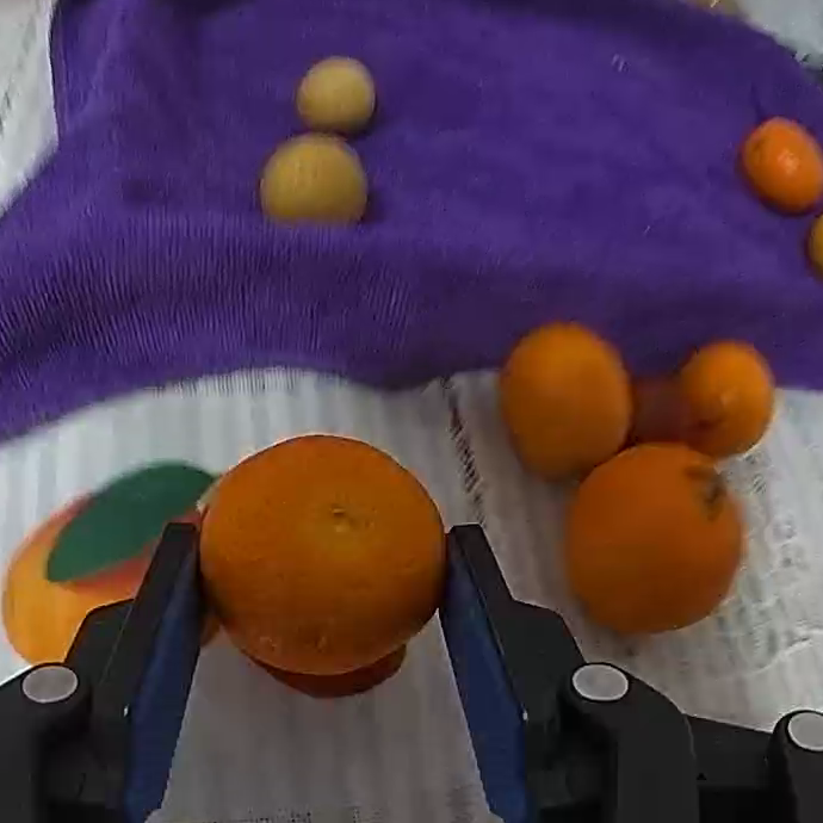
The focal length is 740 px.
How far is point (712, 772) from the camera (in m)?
0.06
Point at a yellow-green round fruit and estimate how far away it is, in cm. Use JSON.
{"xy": [310, 178], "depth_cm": 18.1}
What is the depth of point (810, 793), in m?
0.05
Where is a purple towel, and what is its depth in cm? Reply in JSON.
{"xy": [549, 152], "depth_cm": 24.8}
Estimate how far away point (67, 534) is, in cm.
14.2
